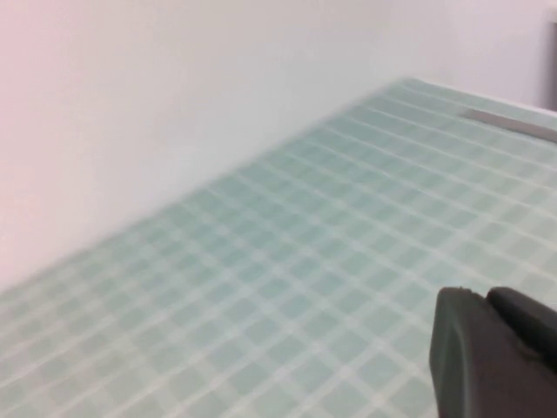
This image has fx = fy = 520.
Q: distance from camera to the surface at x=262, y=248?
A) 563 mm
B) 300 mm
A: A)
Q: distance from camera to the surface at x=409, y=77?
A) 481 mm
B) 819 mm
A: B)
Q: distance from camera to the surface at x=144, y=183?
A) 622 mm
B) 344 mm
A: A)
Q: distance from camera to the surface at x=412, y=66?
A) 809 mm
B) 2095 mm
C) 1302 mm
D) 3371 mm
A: A)
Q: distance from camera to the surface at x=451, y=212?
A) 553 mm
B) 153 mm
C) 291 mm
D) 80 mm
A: A)
